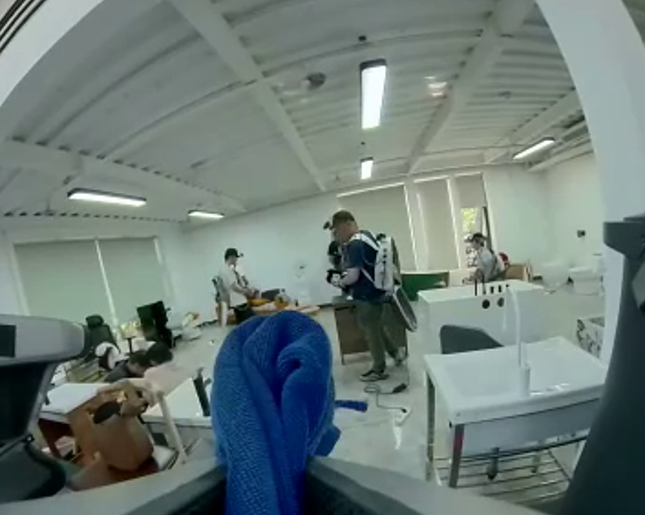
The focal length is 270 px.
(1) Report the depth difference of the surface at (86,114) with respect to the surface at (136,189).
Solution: approximately -1.68 m
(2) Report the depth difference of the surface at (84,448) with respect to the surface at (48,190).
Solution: approximately -1.49 m
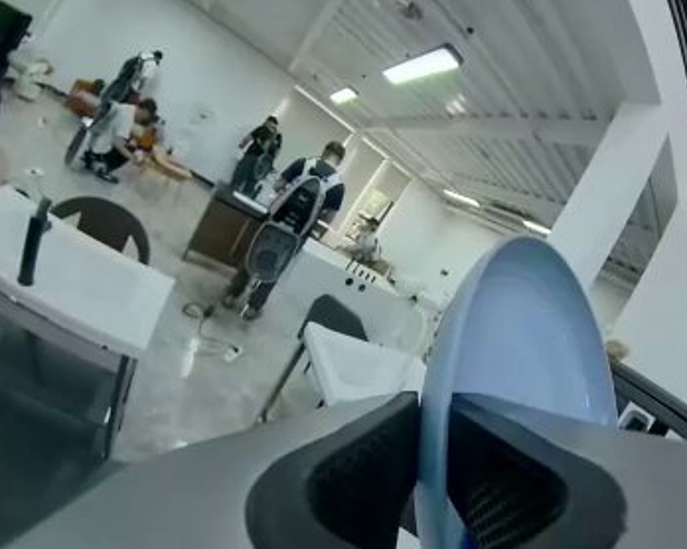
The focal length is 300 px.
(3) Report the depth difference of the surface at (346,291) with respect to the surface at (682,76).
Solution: approximately 2.85 m
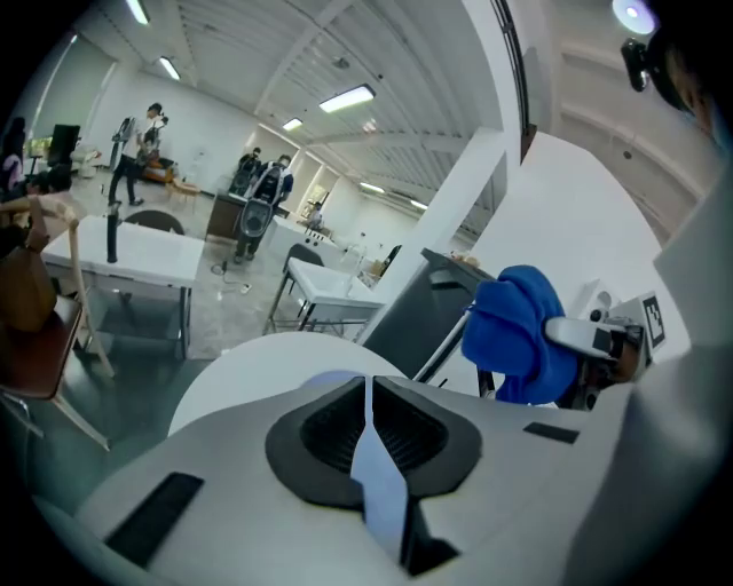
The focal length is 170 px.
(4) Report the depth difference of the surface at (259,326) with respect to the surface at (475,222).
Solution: approximately -2.02 m
